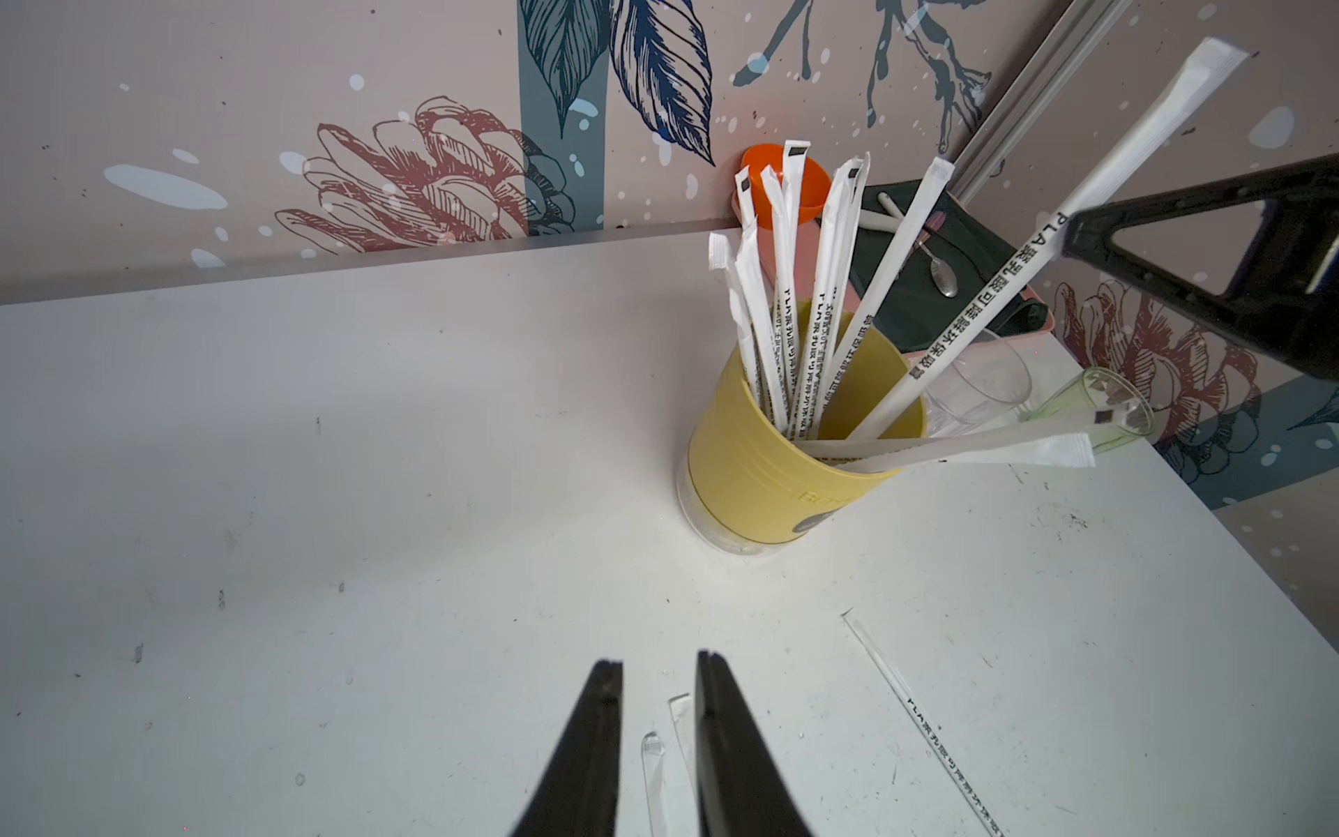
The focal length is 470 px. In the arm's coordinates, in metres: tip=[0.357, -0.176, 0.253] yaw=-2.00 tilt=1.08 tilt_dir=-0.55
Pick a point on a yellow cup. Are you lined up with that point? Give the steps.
Yellow cup: at (761, 471)
Spot straight below the gripper: (575, 727)
Offset right in the image: about 0.083 m
Offset up in the image: about 0.109 m
Image right, in the arm's axes = (cos(yaw), sin(yaw)) = (cos(-2.00), sin(-2.00)) = (-0.416, -0.909)
Image up, in the arm's axes = (-sin(yaw), cos(yaw)) = (0.909, -0.416)
Move = offset right * image right + offset up * image up = 0.083 * (-0.416, -0.909) + 0.109 * (0.909, -0.416) = (0.065, -0.121) m
New position = tip + move = (0.357, -0.176) + (0.065, -0.121) = (0.422, -0.297) m
Length of the move = sqrt(0.065^2 + (-0.121)^2) = 0.137 m
Lined up (within 0.02 m)? 0.137 >= 0.02, so no
